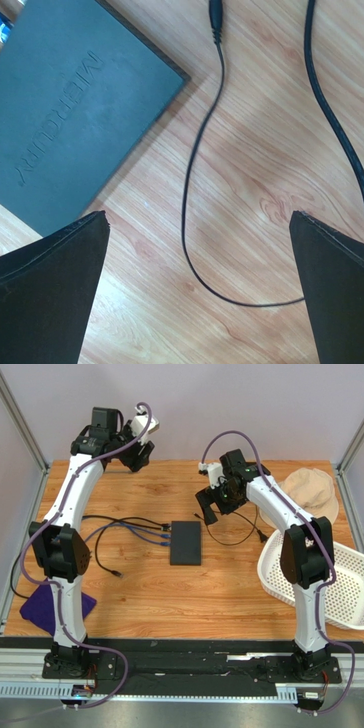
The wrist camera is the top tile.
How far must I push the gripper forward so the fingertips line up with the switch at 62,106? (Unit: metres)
It's 0.085m.
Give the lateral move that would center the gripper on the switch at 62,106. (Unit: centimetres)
Around 8.6cm left.
